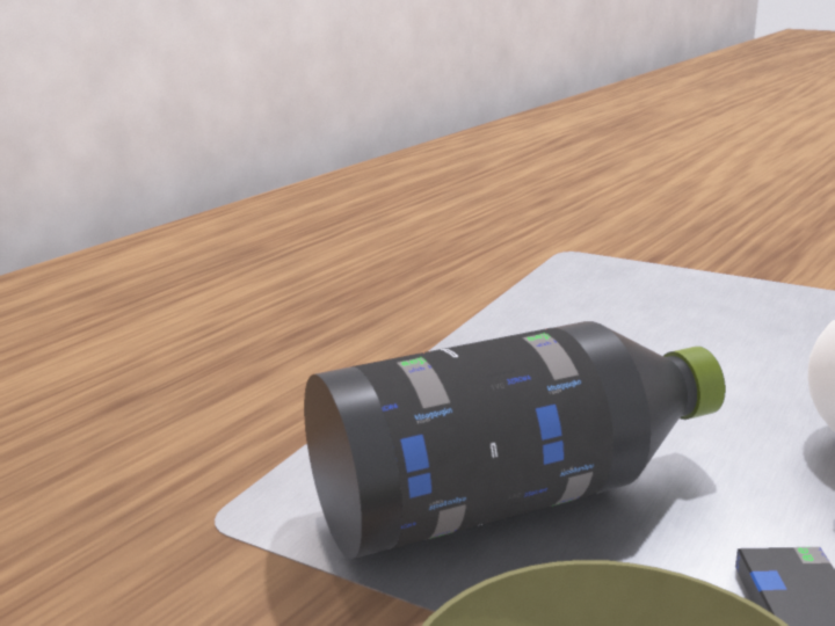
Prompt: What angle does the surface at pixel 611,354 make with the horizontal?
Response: 28 degrees.

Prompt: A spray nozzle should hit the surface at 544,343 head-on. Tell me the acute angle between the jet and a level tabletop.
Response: 85 degrees.

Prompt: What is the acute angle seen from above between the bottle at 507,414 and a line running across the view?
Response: 22 degrees.

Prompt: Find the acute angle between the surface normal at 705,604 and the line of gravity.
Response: 66 degrees.

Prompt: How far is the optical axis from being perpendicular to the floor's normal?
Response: 23 degrees.

